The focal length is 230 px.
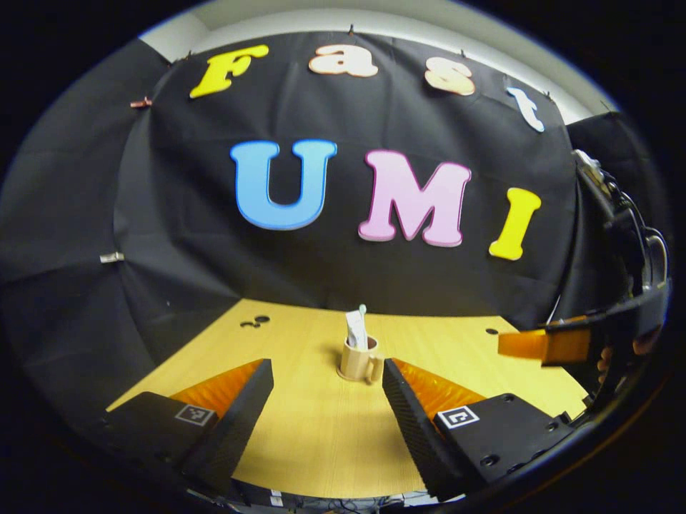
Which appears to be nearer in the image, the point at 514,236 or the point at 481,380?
the point at 481,380

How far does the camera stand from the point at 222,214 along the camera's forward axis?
2.242 feet

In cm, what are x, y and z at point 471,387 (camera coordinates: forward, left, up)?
(39.4, -30.9, -34.3)

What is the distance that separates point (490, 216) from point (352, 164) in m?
0.532

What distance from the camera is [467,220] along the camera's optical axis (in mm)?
710

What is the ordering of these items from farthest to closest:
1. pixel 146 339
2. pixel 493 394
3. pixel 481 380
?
pixel 146 339
pixel 481 380
pixel 493 394

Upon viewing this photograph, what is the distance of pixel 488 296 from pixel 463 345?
302 mm

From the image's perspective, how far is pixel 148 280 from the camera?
57.9 cm

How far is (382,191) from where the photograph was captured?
2.218 ft

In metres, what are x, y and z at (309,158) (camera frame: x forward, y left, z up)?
(0.636, 0.097, 0.342)

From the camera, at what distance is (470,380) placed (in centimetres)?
42.2

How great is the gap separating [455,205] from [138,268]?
110.7 centimetres

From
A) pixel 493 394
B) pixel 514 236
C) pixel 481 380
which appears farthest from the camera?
pixel 514 236

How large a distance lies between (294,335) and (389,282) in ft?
1.240

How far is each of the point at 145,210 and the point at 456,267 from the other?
3.768 ft

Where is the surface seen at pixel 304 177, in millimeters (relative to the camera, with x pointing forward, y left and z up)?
(649, 113, 275)

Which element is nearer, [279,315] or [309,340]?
[309,340]

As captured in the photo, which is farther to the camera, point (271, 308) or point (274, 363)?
point (271, 308)

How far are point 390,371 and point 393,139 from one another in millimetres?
724

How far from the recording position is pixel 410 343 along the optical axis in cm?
61.9

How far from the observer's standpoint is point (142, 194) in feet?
1.827

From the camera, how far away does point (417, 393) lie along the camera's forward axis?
0.314 feet

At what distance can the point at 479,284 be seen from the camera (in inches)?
30.65
